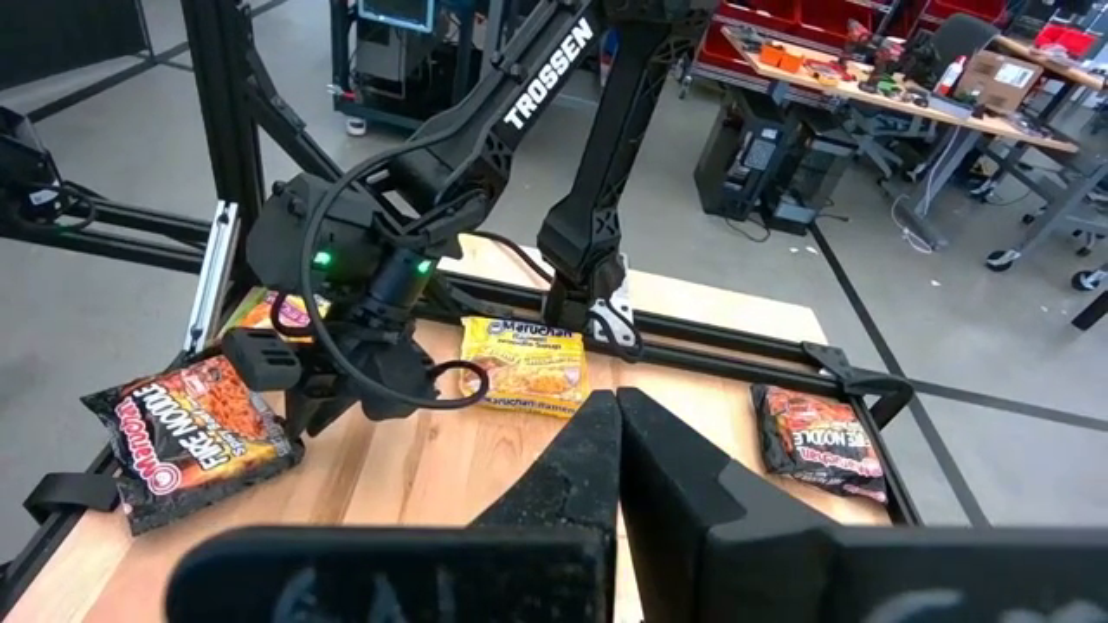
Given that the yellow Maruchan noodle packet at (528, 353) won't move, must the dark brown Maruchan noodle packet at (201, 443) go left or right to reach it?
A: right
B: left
A
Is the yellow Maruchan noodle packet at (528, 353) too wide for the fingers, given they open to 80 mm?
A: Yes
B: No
A
